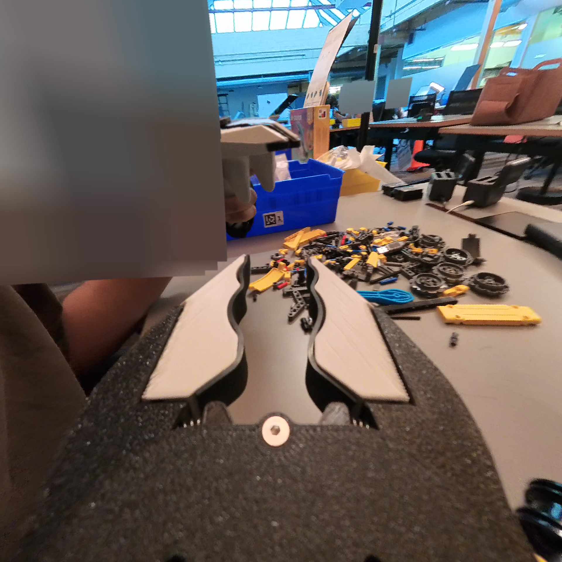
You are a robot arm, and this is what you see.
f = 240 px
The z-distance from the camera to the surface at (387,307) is 27.5 centimeters.
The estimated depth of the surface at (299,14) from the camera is 488.0 centimeters.
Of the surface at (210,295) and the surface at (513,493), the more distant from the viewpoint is the surface at (513,493).
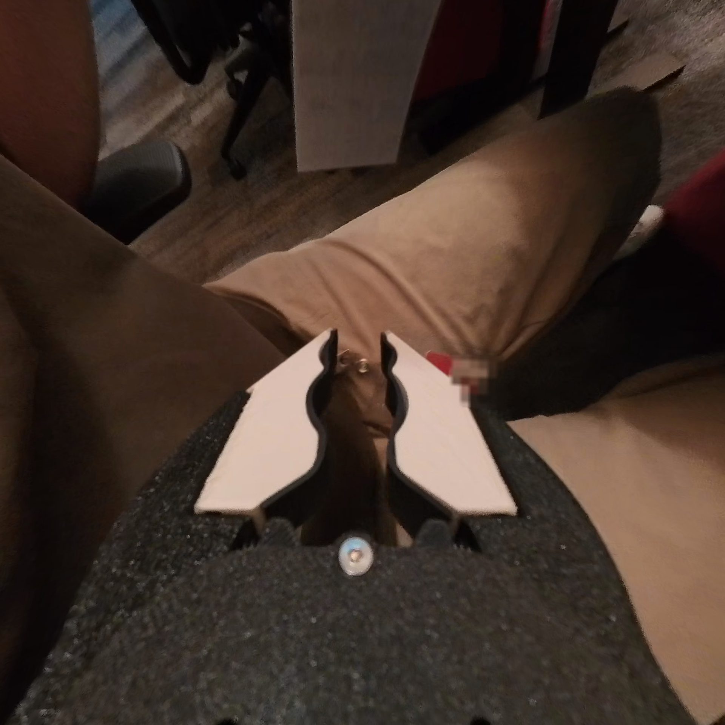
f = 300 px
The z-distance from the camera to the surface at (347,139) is 13.7 centimeters.
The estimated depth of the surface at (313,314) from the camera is 21.7 centimeters.
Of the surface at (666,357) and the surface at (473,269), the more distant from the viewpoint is the surface at (666,357).
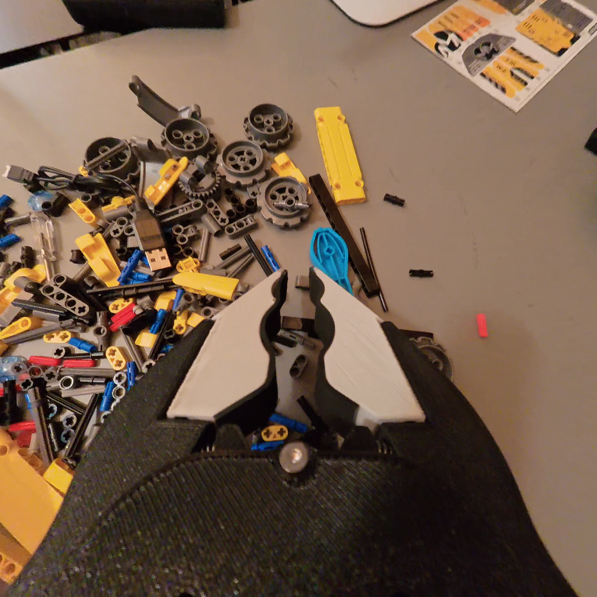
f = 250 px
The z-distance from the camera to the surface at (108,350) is 15.2 centimeters.
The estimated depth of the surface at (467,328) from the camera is 17.6 centimeters.
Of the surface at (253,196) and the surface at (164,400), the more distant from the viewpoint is the surface at (253,196).
